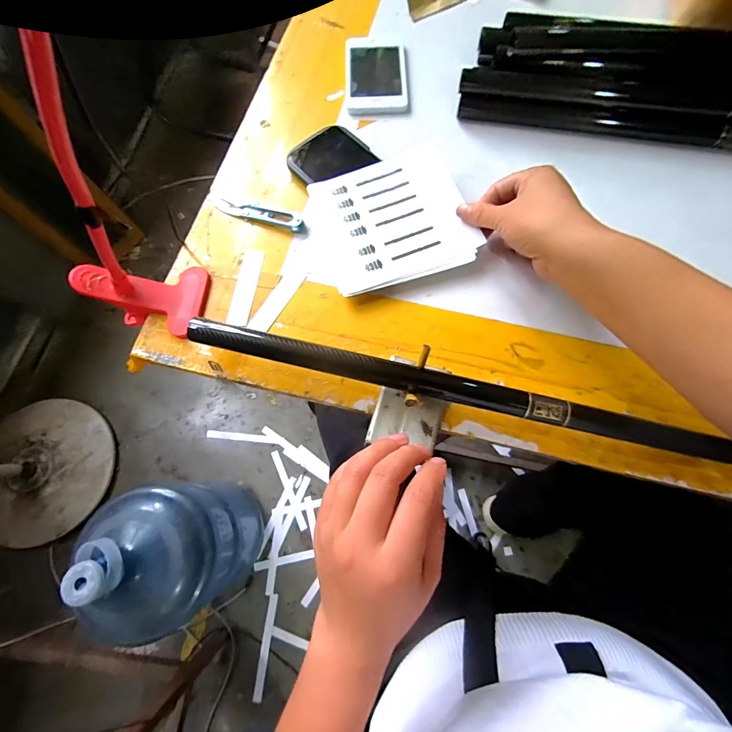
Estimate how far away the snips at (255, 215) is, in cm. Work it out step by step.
Opposite edges: (215, 203), (305, 226)
Real span ≈ 10.0 cm
Apparent span = √((305 - 215)² + (226 - 203)²) = 93 px
Focal length ≈ 350 px
Distance = focal length · real span / apparent span = 350 · 10.0 / 93 = 37.6 cm
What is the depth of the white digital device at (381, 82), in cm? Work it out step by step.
Opposite edges: (364, 38), (364, 117)
Real span ≈ 9.7 cm
Apparent span = 117 - 38 = 79 px
Distance = focal length · real span / apparent span = 350 · 9.7 / 79 = 43.0 cm
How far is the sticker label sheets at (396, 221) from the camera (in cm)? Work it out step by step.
Opposite edges: (314, 251), (462, 198)
Real span ≈ 15.9 cm
Apparent span = √((462 - 314)² + (251 - 198)²) = 157 px
Distance = focal length · real span / apparent span = 350 · 15.9 / 157 = 35.4 cm
